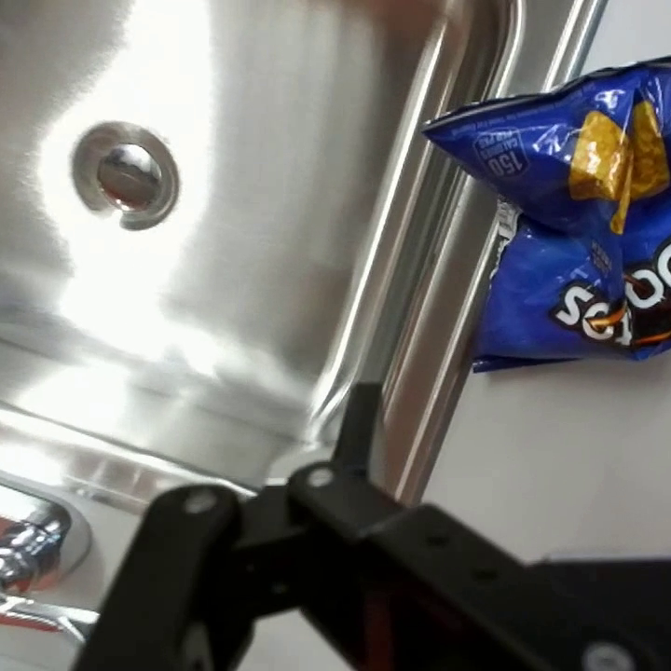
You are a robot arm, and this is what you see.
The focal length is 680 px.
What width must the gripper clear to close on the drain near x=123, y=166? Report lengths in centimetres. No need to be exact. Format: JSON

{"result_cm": 7}

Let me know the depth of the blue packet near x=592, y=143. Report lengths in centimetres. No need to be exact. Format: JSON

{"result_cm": 25}

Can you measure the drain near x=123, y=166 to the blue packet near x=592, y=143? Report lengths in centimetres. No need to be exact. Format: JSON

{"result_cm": 31}

